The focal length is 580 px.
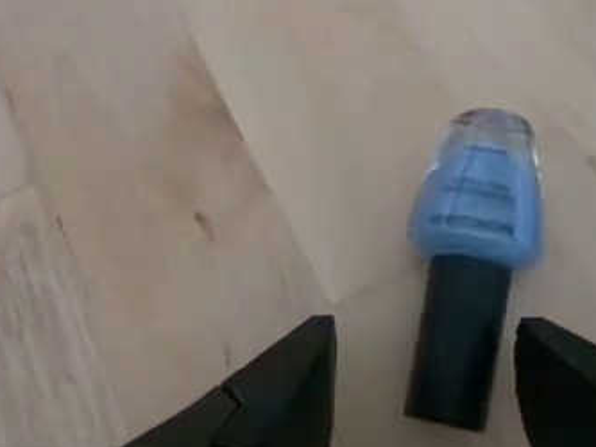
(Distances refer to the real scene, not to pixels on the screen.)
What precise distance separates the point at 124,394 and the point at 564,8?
12.9 centimetres

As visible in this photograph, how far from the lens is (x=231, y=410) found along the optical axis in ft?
0.226

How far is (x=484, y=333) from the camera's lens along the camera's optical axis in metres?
0.100

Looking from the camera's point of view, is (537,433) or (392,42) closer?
(537,433)

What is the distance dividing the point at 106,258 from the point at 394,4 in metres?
0.087

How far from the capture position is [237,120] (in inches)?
5.26

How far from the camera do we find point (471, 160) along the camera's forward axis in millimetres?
105

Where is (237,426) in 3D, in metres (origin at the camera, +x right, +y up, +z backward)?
(-0.007, -0.022, -0.065)

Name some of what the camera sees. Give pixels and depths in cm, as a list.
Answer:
- blue nail polish bottle (471,278): 10.1 cm

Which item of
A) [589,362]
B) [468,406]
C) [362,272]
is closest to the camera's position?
[589,362]

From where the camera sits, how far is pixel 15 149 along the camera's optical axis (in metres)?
0.139

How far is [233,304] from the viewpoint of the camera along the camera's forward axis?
0.121 meters

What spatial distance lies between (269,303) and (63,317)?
0.043 metres

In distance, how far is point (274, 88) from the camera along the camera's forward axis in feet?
0.442

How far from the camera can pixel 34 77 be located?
0.475 ft

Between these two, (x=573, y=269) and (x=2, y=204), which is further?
(x=2, y=204)

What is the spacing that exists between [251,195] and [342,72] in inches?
1.40

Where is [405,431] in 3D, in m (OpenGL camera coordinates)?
(0.021, -0.040, -0.108)
